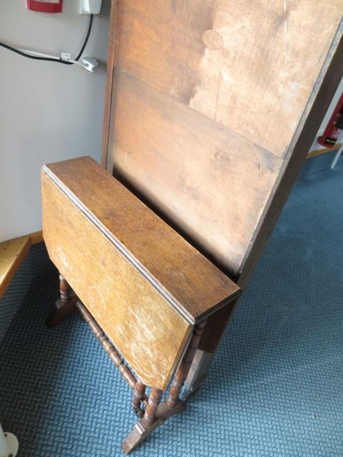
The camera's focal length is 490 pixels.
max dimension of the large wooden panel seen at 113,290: 2 ft
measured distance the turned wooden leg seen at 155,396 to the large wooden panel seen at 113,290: 1 ft
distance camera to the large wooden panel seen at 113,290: 4 ft
